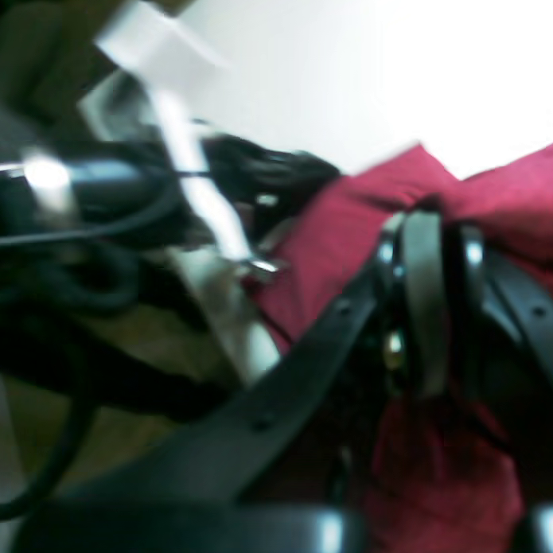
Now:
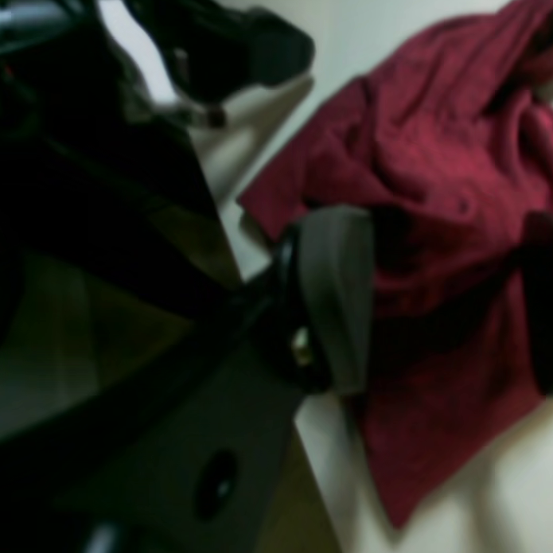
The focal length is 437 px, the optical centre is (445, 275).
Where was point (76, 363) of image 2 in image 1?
out of view
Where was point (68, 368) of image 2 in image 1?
out of view
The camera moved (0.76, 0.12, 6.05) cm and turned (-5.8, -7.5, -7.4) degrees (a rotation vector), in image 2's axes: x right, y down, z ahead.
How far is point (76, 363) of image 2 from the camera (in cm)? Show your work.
In image 1: out of view, so can't triangulate
Depth ≈ 140.3 cm
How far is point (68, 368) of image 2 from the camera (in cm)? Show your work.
In image 1: out of view, so can't triangulate
Depth ≈ 137.4 cm
